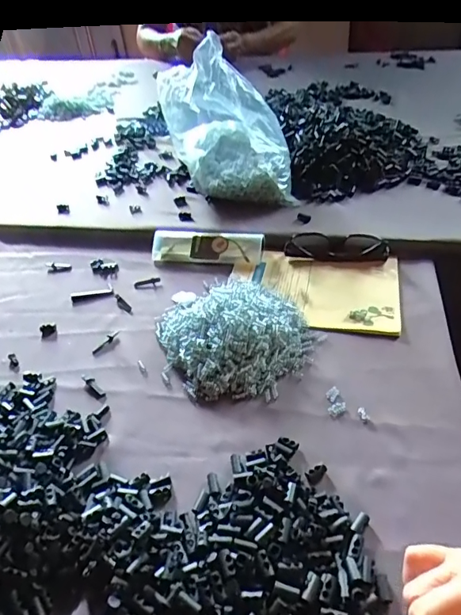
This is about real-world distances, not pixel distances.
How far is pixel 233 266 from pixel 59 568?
16.14 inches

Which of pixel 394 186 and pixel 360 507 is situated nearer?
pixel 360 507

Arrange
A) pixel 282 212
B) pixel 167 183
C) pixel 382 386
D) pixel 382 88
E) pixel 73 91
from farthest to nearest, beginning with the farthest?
pixel 73 91, pixel 382 88, pixel 167 183, pixel 282 212, pixel 382 386

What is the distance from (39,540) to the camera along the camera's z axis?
0.367 meters

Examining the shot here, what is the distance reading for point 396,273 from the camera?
1.967 feet

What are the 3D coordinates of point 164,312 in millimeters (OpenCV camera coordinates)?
(-82, 6, 584)

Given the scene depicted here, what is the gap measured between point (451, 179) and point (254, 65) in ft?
2.646

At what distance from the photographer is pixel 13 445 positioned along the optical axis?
426 millimetres

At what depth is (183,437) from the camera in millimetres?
448

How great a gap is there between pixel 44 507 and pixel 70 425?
93mm

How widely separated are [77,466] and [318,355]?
0.870ft

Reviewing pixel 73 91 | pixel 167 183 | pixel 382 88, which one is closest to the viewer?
pixel 167 183

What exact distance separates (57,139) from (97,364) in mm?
681

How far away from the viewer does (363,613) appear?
321mm

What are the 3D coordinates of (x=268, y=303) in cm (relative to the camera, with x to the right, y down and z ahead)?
(4.4, -0.5, 53.6)

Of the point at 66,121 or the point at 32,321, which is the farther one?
the point at 66,121

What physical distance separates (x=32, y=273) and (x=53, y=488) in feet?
1.233

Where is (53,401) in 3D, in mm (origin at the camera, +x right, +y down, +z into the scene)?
(-185, 98, 492)

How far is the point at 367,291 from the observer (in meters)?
0.570

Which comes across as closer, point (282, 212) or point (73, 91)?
point (282, 212)

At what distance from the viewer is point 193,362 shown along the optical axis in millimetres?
494

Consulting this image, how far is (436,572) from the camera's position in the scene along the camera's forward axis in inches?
11.67

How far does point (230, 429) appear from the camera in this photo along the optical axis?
17.73 inches
